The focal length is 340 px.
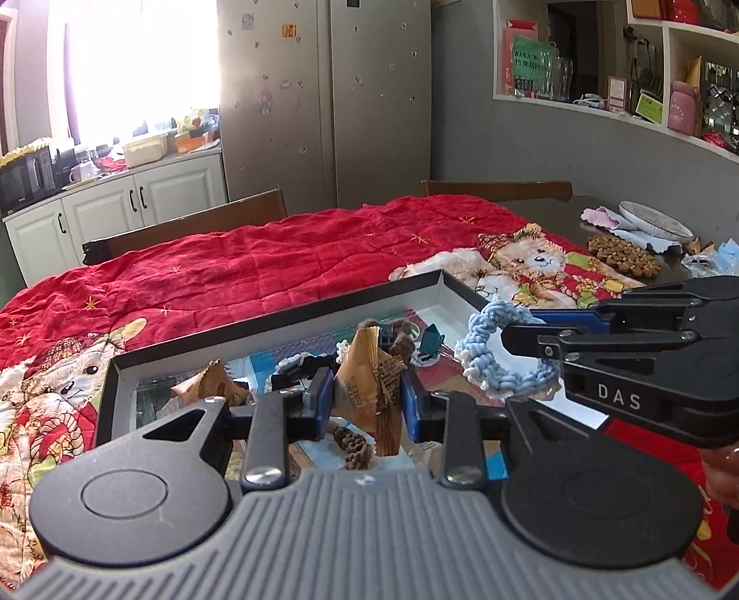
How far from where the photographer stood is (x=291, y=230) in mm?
516

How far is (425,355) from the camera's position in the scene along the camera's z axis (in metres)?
0.281

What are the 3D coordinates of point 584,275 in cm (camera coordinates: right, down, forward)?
(29.7, -2.5, 39.9)

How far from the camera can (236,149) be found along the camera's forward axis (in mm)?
1178

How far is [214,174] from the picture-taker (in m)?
1.500

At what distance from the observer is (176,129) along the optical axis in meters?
1.488

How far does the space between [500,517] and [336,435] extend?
17.0 cm

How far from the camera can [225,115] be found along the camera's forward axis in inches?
43.09

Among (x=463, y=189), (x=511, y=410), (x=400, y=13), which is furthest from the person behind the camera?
(x=400, y=13)

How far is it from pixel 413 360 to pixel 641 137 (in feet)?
3.092

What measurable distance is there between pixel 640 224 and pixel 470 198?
40.2 centimetres

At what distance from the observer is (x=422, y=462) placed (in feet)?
0.638

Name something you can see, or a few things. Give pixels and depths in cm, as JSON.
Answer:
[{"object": "brown packet", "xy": [369, 383], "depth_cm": 14.1}]

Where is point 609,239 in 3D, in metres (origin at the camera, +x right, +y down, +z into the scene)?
(0.475, -0.106, 0.543)

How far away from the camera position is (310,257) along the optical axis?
0.443m

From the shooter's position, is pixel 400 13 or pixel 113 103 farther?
pixel 113 103

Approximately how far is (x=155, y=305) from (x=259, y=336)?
18.6cm

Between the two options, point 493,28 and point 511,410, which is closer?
point 511,410
